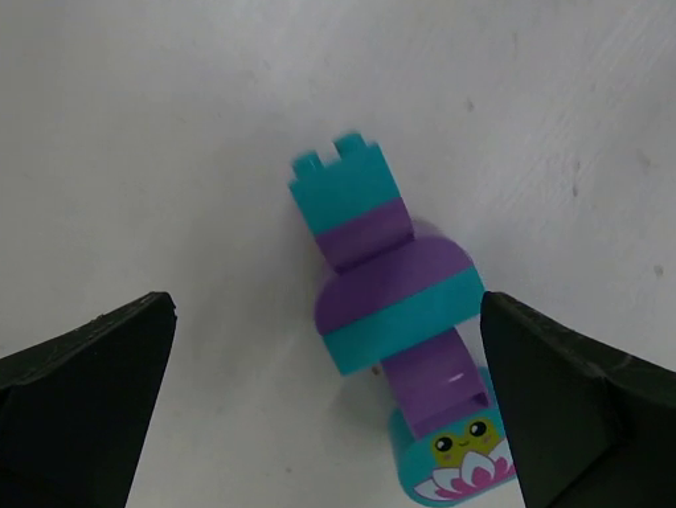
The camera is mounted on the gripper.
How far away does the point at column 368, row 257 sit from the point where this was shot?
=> 7.2 in
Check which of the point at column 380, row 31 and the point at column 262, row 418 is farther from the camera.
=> the point at column 262, row 418
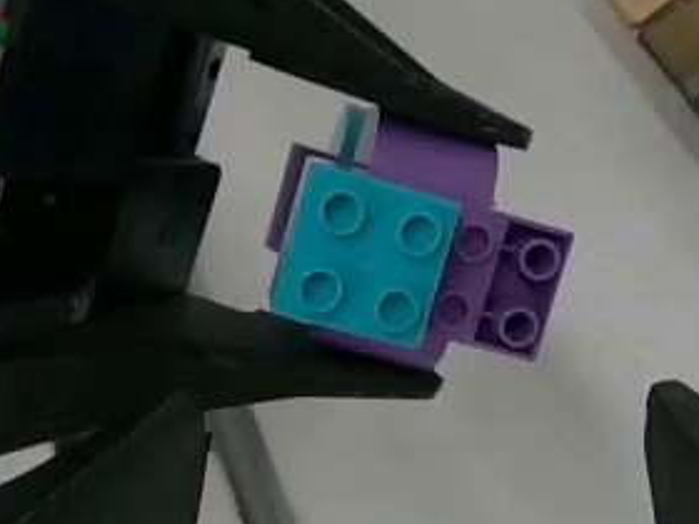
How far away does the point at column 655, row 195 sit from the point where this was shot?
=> 20.3 in
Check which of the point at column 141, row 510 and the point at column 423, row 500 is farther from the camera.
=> the point at column 423, row 500
